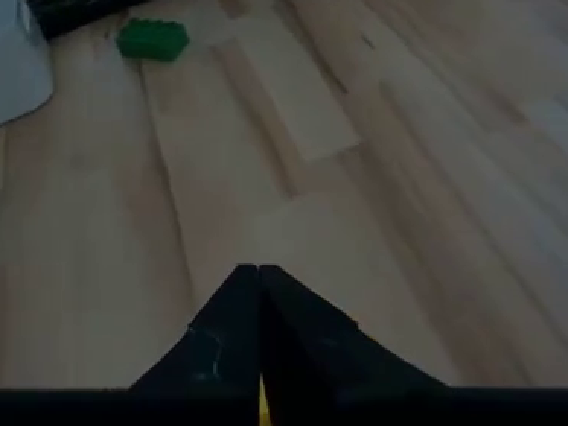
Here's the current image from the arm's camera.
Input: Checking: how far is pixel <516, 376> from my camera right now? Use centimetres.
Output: 24.2 centimetres
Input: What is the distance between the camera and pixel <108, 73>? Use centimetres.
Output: 45.0 centimetres
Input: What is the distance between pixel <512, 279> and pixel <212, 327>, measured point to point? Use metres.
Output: 0.234 metres
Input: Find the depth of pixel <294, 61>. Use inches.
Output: 16.2 inches
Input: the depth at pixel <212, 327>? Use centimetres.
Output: 7.4 centimetres
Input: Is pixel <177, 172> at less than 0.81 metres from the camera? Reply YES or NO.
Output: YES
